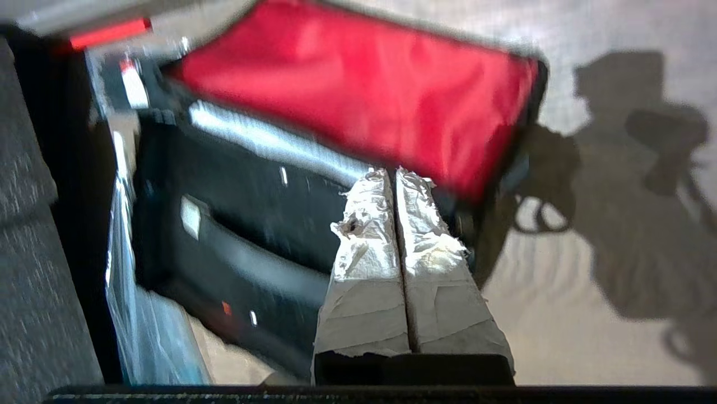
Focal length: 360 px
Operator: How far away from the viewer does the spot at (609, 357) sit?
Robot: 36.2cm
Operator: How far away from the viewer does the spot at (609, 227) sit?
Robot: 33.6cm
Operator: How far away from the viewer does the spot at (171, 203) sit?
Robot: 34.9cm
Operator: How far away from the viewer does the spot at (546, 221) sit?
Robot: 35.7cm
